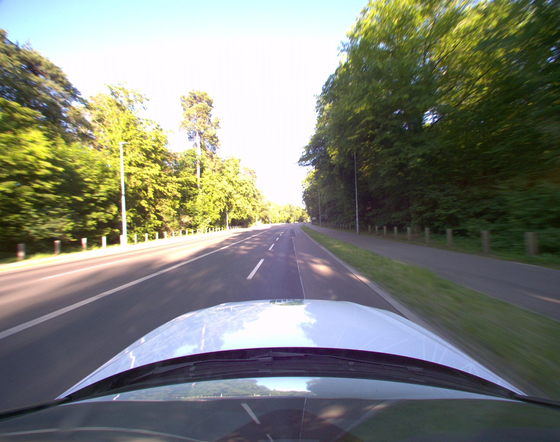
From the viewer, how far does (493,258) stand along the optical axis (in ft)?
23.5

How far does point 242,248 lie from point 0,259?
12911mm

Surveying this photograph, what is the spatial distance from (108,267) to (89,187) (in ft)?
42.8

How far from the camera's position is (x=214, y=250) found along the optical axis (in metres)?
12.2

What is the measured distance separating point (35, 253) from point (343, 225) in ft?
94.8

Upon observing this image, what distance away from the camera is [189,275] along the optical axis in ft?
20.3

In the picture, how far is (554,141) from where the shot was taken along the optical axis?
27.8 ft

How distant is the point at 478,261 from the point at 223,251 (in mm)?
10664

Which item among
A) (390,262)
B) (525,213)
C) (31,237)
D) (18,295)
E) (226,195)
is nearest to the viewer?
(18,295)

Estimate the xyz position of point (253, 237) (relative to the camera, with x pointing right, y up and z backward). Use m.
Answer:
(-3.07, -1.81, -21.54)

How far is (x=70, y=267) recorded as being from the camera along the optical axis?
25.3ft

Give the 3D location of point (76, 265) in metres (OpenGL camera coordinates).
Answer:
(-8.17, -1.77, -8.26)

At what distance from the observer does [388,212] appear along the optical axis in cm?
2216

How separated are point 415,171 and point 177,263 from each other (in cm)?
1383

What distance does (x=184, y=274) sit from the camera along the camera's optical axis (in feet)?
20.7

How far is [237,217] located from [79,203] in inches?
1407

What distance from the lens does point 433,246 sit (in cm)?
1043

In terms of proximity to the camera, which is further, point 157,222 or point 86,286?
point 157,222

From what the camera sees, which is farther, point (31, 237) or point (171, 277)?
point (31, 237)

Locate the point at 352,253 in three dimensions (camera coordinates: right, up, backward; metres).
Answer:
(3.19, -1.53, -9.68)

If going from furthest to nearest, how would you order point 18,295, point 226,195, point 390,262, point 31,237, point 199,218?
point 226,195 > point 199,218 > point 31,237 > point 390,262 > point 18,295

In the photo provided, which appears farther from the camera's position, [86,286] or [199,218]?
[199,218]

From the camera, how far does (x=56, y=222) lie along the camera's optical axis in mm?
13079
